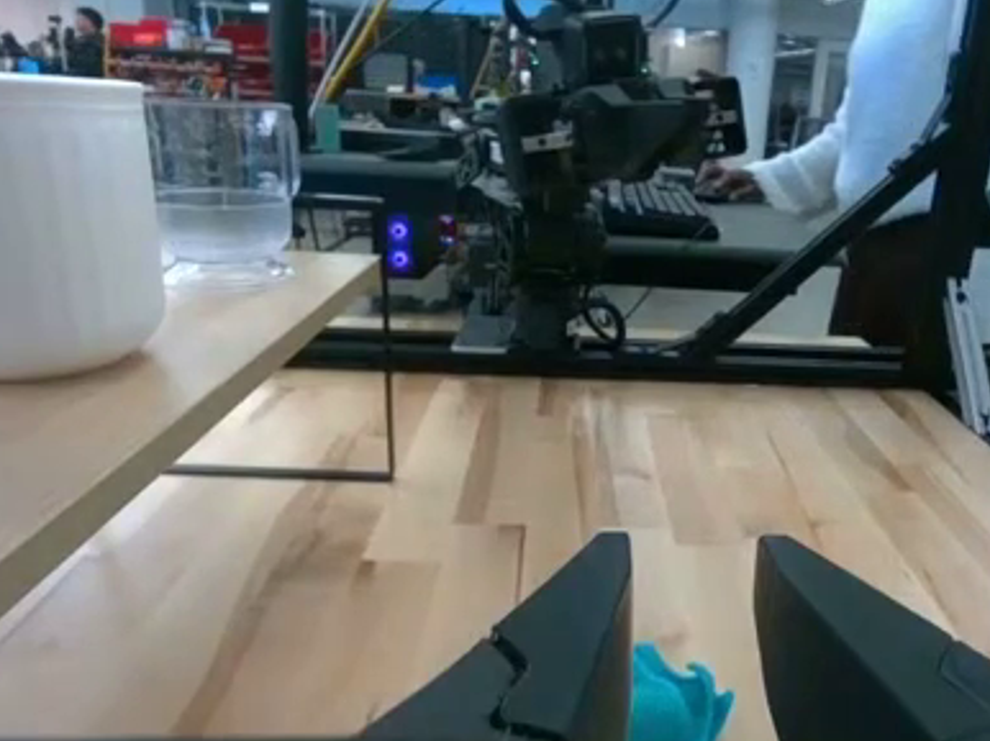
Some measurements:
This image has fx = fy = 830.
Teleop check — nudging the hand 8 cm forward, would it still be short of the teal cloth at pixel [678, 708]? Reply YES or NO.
YES
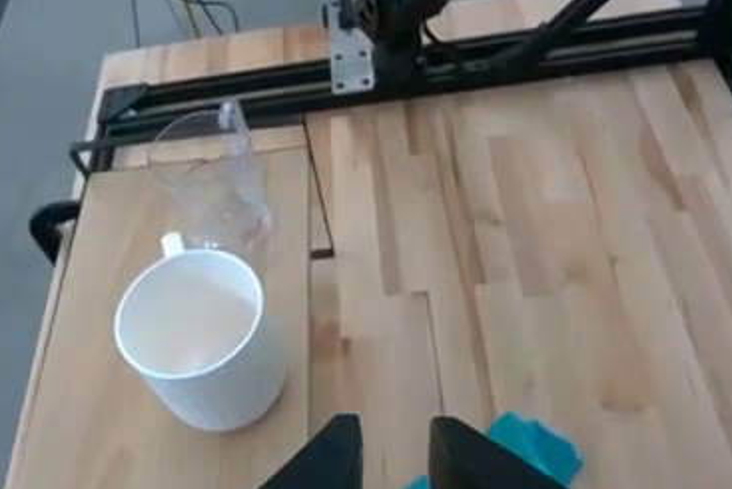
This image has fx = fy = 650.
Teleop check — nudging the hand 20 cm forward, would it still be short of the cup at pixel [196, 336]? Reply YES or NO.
YES
